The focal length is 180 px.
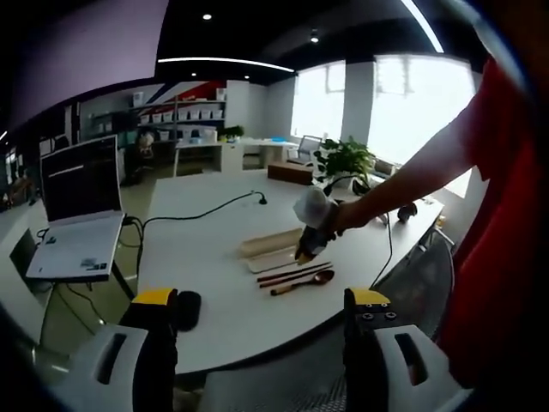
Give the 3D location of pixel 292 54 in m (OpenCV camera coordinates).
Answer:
(0.564, -3.597, 3.113)

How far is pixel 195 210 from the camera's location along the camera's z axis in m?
0.746

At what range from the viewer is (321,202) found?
13.16 inches

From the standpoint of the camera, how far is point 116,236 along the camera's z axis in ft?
1.133

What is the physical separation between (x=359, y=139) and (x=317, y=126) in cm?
125.2

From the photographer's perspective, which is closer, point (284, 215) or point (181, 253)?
point (181, 253)

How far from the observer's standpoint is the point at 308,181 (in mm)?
1169

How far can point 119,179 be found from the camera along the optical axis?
116.91 inches

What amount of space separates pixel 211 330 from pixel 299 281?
0.838ft

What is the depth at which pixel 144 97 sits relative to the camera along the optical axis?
3898mm

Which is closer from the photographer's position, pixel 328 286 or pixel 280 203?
pixel 328 286

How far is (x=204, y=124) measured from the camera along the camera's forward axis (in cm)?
485.0

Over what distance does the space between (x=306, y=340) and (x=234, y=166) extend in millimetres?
3112

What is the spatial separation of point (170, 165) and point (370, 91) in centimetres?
510.8

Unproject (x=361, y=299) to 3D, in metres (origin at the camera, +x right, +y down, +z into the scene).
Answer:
(0.052, 0.051, 0.082)

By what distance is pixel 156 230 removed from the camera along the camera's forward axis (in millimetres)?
583

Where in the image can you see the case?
(270, 245)

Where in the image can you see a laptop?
[81,214]

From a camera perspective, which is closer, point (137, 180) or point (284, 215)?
point (284, 215)
